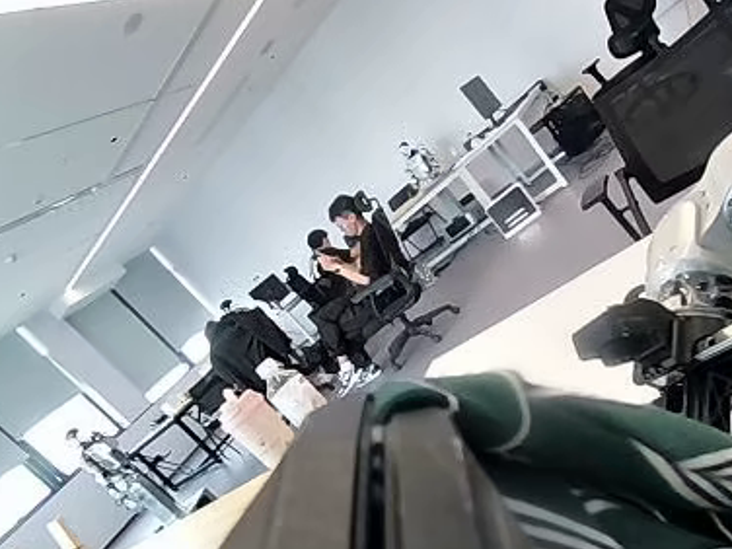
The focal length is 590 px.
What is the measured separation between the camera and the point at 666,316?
351mm

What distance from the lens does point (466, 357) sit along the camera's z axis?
32.44 inches

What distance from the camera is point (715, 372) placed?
34.5 cm

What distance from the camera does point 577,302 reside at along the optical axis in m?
0.728

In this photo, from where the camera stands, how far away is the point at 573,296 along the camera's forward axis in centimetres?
75.4

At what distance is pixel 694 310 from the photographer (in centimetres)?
35.5

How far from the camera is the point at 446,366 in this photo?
846mm

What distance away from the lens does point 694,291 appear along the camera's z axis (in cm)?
36.3
